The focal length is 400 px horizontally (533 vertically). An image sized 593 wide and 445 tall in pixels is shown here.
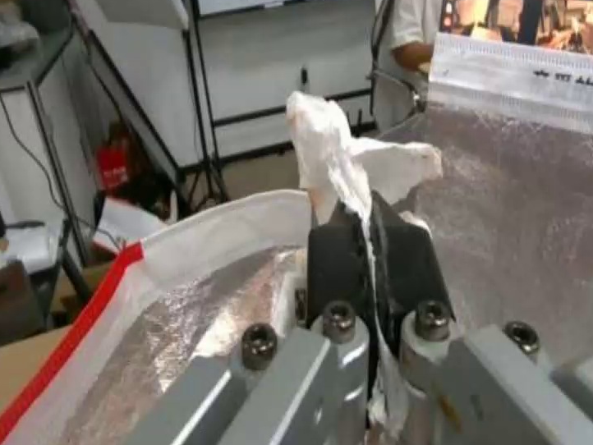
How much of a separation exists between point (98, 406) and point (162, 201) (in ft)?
7.011

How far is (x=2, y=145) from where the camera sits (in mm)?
1430

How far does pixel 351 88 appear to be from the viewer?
3017 millimetres

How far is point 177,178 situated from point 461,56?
2631 millimetres

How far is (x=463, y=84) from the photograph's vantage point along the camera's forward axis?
0.805ft

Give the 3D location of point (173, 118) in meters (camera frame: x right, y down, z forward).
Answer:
(-0.823, -0.529, 2.758)

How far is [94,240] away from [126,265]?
165.2 cm

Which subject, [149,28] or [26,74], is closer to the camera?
[26,74]

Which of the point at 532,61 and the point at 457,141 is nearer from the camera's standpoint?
the point at 532,61

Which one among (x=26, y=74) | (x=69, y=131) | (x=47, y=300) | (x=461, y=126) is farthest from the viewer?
(x=69, y=131)

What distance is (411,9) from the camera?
5.266 ft

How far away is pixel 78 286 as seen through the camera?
4.263 feet

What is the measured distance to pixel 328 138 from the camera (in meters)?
0.144

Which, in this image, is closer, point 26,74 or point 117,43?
point 26,74

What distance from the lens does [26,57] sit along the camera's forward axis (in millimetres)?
1659

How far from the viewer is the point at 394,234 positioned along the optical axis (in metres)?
0.127

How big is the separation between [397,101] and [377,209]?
5.852 ft

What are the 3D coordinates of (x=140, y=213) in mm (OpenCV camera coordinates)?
(-672, -32, 1787)

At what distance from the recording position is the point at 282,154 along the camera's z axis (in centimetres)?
304.4

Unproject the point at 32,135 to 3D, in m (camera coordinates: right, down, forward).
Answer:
(-0.961, -0.241, 1.523)

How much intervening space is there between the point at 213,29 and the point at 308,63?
0.669 meters

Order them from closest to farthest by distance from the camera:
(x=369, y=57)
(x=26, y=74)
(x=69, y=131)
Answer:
(x=26, y=74) → (x=69, y=131) → (x=369, y=57)

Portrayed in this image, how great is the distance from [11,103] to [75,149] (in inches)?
19.27
